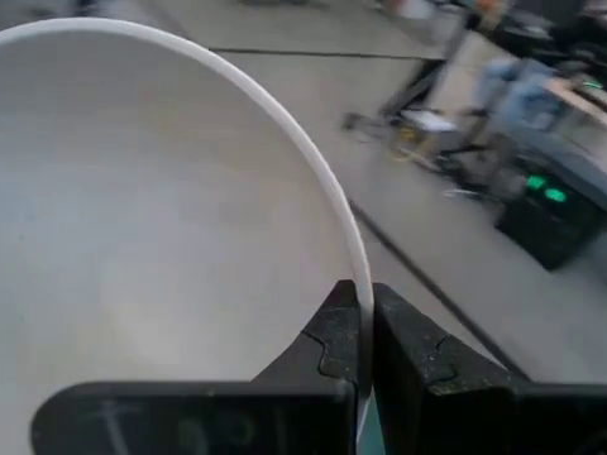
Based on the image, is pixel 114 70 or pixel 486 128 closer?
pixel 114 70

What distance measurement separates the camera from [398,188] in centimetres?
264.4

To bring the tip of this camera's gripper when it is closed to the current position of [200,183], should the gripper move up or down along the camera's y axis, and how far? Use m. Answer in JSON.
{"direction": "up", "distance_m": 0.034}

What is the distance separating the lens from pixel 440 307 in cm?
197.4

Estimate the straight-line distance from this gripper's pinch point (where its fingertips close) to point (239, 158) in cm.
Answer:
5.6

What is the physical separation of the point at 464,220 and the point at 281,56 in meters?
2.094

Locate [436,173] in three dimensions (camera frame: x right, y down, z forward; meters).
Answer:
(0.986, -0.396, 2.980)

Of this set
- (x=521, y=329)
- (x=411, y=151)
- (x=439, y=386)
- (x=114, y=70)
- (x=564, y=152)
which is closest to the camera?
(x=439, y=386)

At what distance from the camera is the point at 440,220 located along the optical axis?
2554mm

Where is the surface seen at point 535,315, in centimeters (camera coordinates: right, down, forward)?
(126.7, 47.9, 216.3)

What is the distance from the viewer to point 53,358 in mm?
146

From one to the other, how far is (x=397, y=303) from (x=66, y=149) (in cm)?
11.5

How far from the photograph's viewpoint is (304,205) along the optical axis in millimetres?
120

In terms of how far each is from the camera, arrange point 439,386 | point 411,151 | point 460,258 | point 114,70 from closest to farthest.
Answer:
1. point 439,386
2. point 114,70
3. point 460,258
4. point 411,151

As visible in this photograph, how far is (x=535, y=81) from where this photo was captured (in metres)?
2.752

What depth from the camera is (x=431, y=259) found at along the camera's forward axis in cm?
223.1

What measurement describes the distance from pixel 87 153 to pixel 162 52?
47 millimetres

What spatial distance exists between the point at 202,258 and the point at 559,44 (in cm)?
321.1

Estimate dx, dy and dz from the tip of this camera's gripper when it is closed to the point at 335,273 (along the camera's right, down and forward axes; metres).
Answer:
(-0.006, -0.006, 0.010)

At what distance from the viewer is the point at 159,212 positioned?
0.466 ft

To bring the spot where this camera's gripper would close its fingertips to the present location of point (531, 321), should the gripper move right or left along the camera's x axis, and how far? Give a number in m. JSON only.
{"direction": "right", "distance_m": 1.203}

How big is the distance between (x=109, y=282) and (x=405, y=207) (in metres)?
2.467

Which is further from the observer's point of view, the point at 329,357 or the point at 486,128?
the point at 486,128

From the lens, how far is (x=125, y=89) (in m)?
0.120

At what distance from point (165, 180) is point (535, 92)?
324.2cm

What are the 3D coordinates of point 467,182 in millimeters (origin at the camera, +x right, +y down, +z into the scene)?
(1190, -326, 2918)

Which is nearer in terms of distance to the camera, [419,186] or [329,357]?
[329,357]
